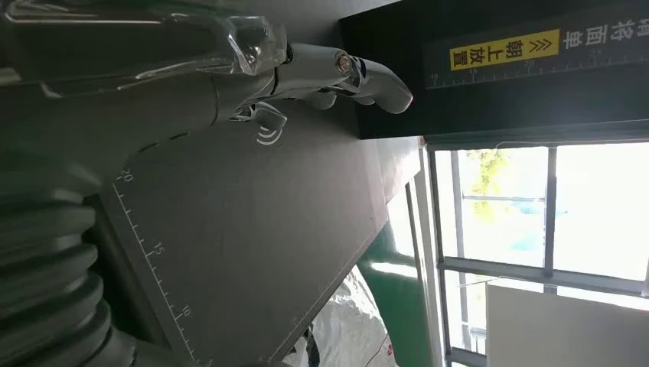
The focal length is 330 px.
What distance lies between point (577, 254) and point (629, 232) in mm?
375

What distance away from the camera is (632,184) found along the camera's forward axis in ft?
7.63

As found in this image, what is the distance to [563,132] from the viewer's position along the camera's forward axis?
2.48 metres

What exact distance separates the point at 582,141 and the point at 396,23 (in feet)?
9.18

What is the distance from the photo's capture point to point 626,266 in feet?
8.09

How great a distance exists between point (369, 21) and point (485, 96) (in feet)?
0.46

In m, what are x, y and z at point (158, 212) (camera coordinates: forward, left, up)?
(0.182, 0.091, -0.015)

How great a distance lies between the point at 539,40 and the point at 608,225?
9.722ft

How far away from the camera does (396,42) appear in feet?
1.11

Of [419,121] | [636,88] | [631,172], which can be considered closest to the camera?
[636,88]

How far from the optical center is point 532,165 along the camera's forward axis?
8.790ft

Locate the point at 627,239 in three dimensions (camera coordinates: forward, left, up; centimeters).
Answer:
(242.0, -223.5, -39.5)

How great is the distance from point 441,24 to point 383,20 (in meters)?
0.06

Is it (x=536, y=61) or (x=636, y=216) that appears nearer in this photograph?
(x=536, y=61)

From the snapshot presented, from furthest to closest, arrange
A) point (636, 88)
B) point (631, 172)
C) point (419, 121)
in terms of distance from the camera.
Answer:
point (631, 172), point (419, 121), point (636, 88)

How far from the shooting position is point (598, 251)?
2542 millimetres

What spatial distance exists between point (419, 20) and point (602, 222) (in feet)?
9.79

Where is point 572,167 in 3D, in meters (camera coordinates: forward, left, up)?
(2.504, -1.897, 0.141)

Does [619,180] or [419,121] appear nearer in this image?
[419,121]

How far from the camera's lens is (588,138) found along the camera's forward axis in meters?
2.41

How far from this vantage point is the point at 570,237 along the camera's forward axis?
2.63m

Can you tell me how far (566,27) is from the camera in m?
0.26

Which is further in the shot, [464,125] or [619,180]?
[619,180]
